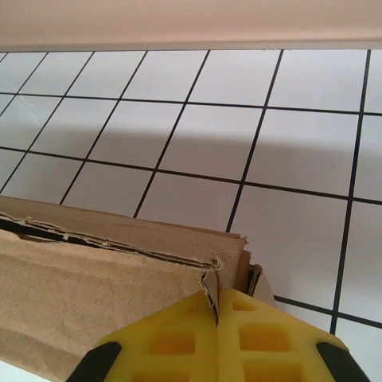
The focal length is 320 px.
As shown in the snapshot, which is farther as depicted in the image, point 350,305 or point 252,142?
point 252,142

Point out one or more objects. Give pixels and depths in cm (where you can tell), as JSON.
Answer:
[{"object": "paper box", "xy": [76, 295]}, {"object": "white gridded bench", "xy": [307, 159], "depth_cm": 30.1}]

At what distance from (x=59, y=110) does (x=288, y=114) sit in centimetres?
31.9

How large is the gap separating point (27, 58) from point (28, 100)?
121 mm

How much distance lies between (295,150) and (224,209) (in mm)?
95

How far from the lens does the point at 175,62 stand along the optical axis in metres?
0.437

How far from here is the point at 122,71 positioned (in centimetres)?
46.0

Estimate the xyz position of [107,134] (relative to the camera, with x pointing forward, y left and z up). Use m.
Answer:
(0.403, 0.105, 0.072)

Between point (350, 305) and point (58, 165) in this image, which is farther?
point (58, 165)

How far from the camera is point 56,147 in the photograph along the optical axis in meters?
0.420

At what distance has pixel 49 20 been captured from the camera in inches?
21.40

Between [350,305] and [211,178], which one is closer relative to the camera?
[350,305]

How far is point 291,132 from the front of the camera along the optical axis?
322 millimetres

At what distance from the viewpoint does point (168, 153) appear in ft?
1.171

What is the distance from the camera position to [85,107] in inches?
17.45

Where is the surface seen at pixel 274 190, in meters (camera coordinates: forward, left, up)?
(0.295, -0.080, 0.000)

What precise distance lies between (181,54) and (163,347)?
1.424 feet

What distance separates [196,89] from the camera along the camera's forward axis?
15.61 inches
